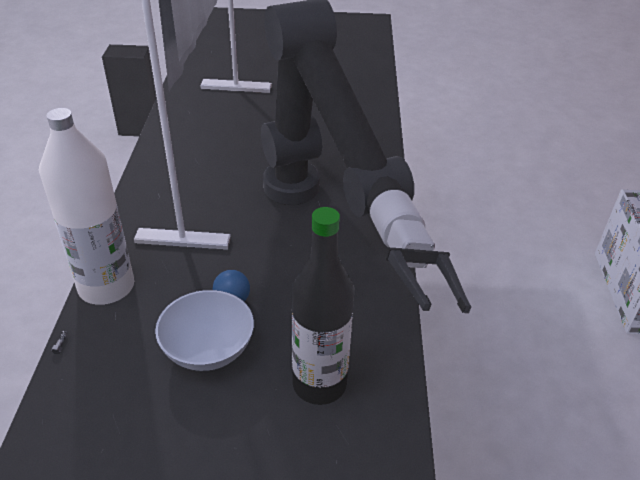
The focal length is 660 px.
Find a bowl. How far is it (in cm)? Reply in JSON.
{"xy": [204, 329], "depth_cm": 97.8}
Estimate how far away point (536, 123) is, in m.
2.936
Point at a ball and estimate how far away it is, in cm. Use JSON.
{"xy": [233, 284], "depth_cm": 98.3}
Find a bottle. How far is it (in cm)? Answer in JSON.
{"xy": [322, 316], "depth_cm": 77.1}
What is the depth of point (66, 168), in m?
0.857
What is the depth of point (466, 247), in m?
2.311
